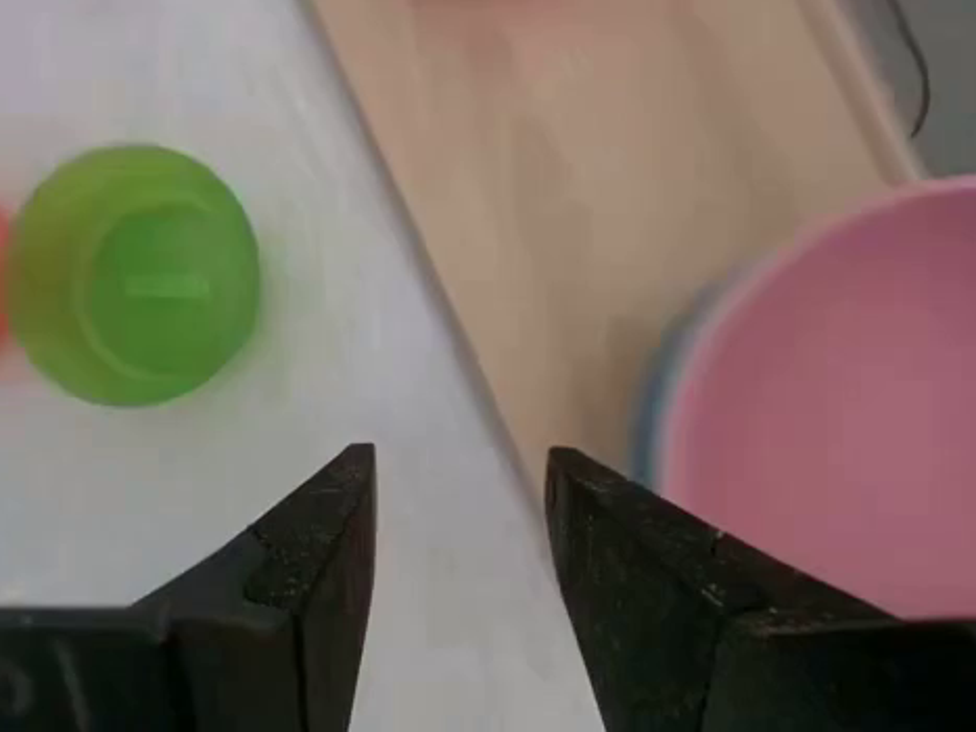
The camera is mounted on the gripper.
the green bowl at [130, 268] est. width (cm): 12
